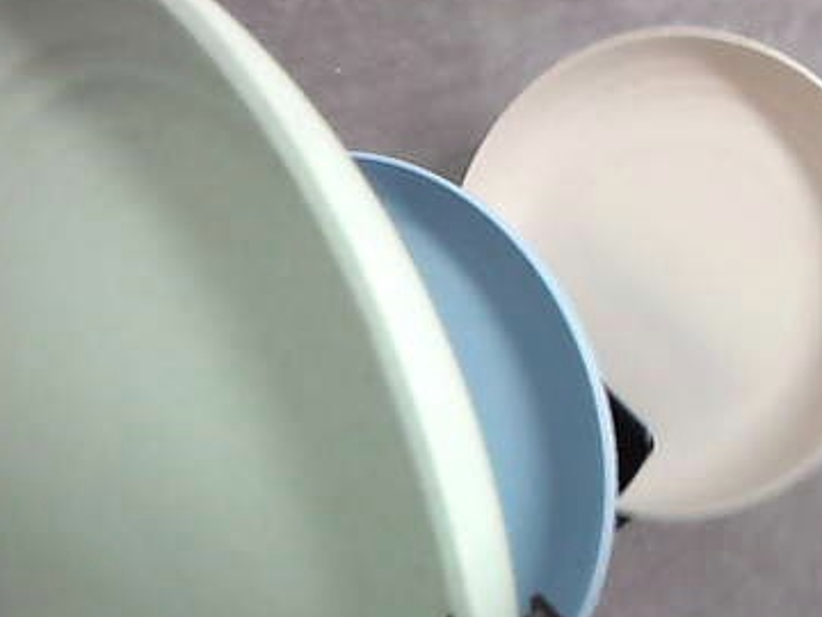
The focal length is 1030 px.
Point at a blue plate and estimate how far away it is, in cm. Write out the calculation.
Location: (524, 355)
Opposite edges: (446, 182), (598, 591)
Size in pixels = √((598 - 446)² + (591 - 182)²) = 436 px
Actual size ≈ 12.9 cm
Depth = focal length · actual size / size in pixels = 1030 · 12.9 / 436 = 30.5 cm
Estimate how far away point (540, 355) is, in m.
0.315
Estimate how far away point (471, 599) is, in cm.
9.9
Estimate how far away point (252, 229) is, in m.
0.148
